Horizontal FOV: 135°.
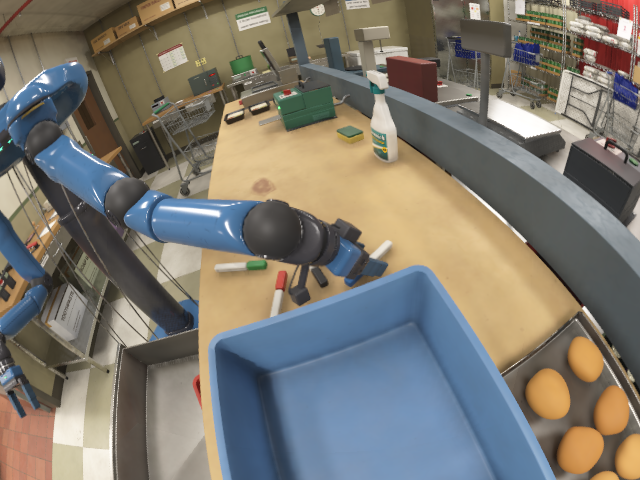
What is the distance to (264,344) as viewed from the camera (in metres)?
0.33

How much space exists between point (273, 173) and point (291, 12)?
1.73 meters

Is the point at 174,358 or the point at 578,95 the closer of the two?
the point at 174,358

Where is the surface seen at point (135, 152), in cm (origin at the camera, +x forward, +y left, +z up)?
(352.6, 299.2, 141.9)

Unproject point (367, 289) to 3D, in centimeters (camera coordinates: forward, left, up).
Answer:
(31.4, -5.6, -5.9)

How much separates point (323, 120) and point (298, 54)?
4.171 feet

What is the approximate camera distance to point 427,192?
2.101 feet

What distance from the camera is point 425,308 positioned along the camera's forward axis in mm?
345

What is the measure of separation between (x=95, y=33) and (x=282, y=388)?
207.07 inches

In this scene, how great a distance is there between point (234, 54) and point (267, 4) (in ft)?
3.19

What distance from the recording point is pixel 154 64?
3.05m

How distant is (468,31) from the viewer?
20.87 inches

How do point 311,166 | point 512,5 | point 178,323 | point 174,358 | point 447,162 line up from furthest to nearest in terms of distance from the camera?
point 512,5 > point 178,323 > point 311,166 > point 447,162 > point 174,358

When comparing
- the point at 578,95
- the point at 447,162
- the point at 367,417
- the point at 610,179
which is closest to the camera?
the point at 367,417

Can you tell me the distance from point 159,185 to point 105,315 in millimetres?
2198

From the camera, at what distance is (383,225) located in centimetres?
58.8

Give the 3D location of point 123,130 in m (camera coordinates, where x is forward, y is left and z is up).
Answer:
(3.483, 3.331, 1.856)

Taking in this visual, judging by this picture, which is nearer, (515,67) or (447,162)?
(447,162)

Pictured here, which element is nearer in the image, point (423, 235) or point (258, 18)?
point (423, 235)

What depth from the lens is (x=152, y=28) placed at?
2657mm

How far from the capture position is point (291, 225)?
0.32 metres

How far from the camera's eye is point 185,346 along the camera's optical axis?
0.58 m

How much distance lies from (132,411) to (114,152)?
9.137 feet
